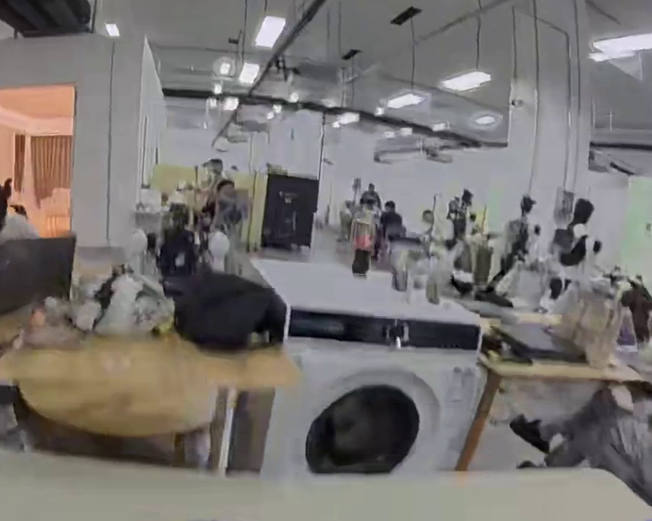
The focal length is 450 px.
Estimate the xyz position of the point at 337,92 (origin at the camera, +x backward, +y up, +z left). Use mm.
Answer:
(-8314, 3080, -375)

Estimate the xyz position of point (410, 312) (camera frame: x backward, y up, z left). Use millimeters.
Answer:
(-1210, -128, -226)

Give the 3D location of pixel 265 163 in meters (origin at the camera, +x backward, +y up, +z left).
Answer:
(-7.895, 1.701, 0.980)

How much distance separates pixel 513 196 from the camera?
6440 mm

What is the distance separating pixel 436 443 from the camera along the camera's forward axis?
1.303 metres

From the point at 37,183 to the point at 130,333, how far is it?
522.8 cm

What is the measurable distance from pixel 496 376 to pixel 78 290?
1.225m

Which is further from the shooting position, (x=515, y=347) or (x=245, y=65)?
(x=245, y=65)

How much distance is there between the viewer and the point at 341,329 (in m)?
1.127

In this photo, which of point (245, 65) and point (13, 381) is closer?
point (13, 381)

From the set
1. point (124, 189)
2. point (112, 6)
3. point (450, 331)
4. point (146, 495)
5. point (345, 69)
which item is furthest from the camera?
point (345, 69)

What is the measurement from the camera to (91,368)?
0.792 metres

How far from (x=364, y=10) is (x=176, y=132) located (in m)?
4.324

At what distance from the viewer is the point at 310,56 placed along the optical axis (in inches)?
316.95

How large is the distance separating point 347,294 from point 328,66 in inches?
308.14

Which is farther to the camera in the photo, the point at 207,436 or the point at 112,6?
the point at 112,6

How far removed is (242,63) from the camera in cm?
756.9

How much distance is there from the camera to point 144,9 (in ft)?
22.052

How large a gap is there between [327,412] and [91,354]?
637 mm

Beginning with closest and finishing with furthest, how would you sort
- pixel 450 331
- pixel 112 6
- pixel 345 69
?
pixel 450 331, pixel 112 6, pixel 345 69

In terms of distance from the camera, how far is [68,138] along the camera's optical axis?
504.5cm

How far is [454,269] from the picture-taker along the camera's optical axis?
21.394ft

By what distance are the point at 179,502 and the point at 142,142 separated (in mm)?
5779
